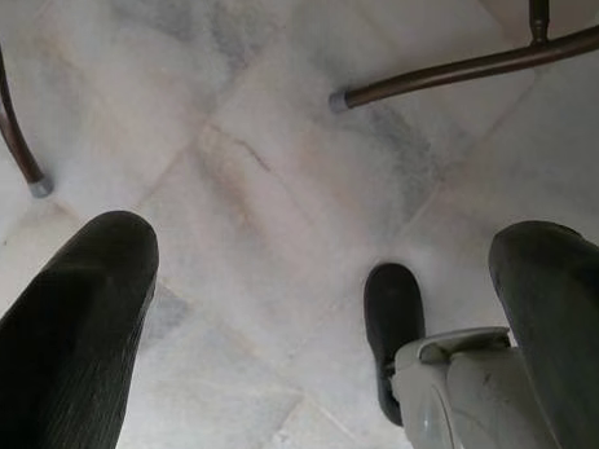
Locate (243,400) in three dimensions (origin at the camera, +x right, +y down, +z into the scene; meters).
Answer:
(-0.068, 0.214, 0.645)

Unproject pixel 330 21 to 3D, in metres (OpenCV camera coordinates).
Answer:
(0.038, -0.253, 0.650)

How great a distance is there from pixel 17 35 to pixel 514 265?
741mm

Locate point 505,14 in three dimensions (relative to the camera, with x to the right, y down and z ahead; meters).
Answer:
(0.253, -0.258, 0.644)

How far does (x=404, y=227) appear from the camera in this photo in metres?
0.642

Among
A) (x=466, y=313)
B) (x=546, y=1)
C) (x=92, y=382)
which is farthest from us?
(x=466, y=313)

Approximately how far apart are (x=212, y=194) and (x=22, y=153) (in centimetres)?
22.5

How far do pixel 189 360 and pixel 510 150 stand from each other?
0.467 metres

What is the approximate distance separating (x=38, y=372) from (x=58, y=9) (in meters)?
0.726

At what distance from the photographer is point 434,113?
25.34 inches

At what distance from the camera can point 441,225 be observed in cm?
64.1

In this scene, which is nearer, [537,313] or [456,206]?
[537,313]

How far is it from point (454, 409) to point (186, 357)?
16.71 inches

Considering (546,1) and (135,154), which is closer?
(546,1)

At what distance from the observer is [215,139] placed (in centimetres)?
65.4

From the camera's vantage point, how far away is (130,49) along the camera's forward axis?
0.659m

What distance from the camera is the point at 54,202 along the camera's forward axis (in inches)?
26.06

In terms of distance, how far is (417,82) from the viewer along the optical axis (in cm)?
55.3

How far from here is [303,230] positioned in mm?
647

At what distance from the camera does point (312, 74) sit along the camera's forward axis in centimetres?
65.0

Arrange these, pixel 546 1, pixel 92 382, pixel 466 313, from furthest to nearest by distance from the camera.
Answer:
pixel 466 313 → pixel 546 1 → pixel 92 382

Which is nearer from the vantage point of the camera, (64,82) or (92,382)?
(92,382)

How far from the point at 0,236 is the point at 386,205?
490 mm
